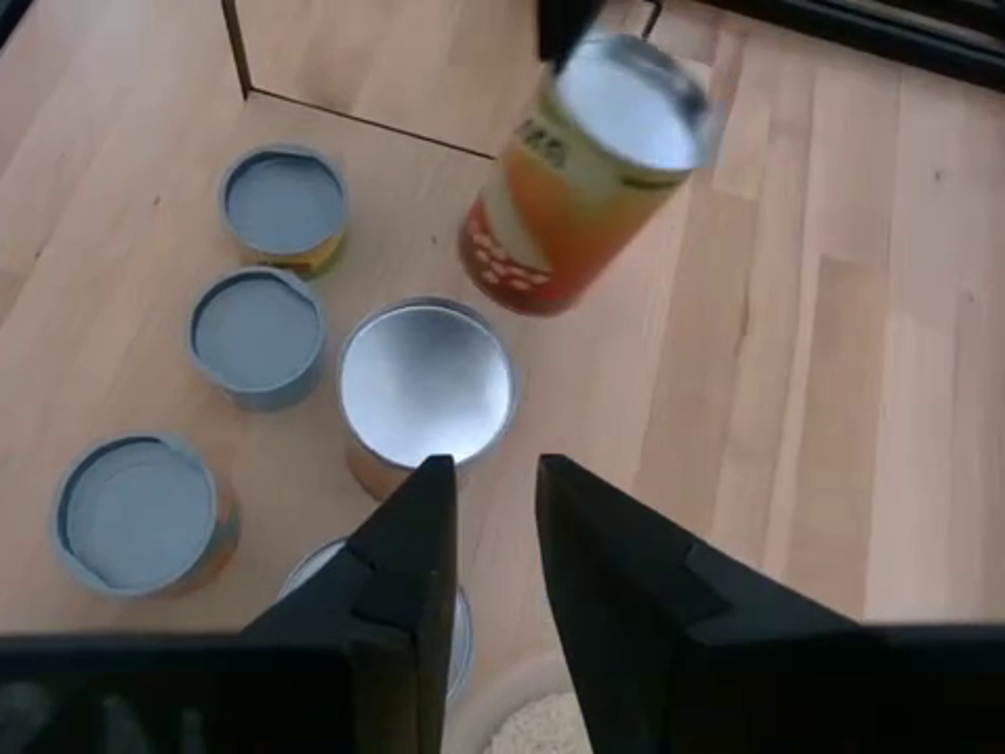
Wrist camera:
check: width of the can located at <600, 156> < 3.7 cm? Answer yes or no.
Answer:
No.
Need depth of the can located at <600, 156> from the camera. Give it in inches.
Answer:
8.9 in.
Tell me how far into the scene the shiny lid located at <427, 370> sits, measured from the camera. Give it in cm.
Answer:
25.5 cm.
